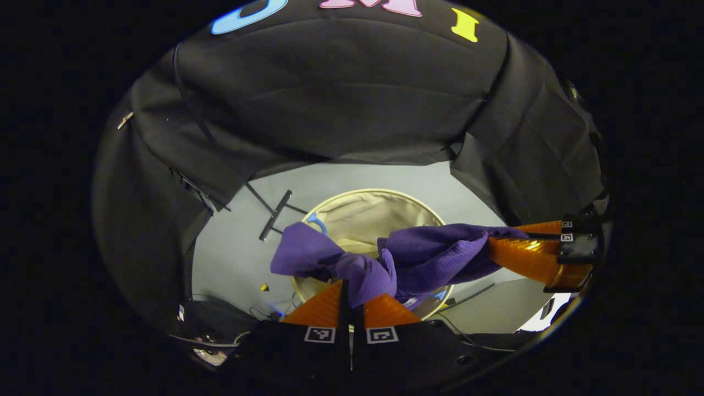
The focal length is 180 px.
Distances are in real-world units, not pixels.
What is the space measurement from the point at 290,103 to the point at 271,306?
100.4 centimetres

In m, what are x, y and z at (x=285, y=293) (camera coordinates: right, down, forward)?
(-0.328, 0.512, 0.711)

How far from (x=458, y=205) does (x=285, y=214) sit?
3.199 ft

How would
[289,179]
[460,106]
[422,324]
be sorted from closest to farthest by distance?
[422,324]
[460,106]
[289,179]

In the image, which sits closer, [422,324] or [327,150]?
[422,324]

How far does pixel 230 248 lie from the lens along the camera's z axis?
776mm

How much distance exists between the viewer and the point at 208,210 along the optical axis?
82.2 cm

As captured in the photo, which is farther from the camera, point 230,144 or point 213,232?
point 213,232

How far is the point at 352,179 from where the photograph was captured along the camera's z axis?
0.897m

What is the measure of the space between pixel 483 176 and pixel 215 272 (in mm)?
1541

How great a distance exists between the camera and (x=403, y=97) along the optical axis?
0.433m

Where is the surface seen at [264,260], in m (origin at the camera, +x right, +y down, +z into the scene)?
(-0.455, 0.346, 0.786)

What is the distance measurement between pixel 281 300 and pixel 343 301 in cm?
83.1

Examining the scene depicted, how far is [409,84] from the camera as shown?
390mm

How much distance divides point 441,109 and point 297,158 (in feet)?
2.163

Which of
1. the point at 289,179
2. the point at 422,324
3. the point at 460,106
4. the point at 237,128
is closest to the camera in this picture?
the point at 422,324

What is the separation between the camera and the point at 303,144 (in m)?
0.656

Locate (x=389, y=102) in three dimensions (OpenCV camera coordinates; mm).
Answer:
(116, -351, 460)

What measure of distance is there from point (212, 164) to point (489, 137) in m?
1.230

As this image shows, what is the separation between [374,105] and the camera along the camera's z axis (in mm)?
478

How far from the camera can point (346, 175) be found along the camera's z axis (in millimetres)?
905

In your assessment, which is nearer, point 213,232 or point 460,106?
point 460,106

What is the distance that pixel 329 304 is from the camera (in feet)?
0.309
